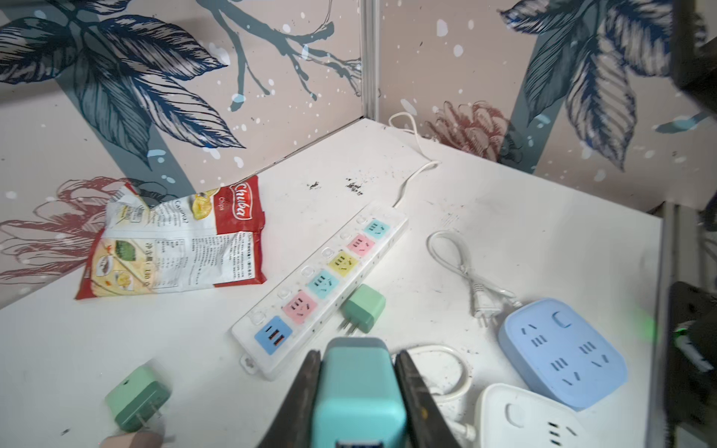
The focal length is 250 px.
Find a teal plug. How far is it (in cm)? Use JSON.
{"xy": [359, 409], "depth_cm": 6.5}
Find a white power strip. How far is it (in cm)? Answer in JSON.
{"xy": [289, 314], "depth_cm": 31.8}
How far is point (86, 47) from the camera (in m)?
0.375
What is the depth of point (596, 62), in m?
0.439
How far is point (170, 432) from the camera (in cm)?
26.5
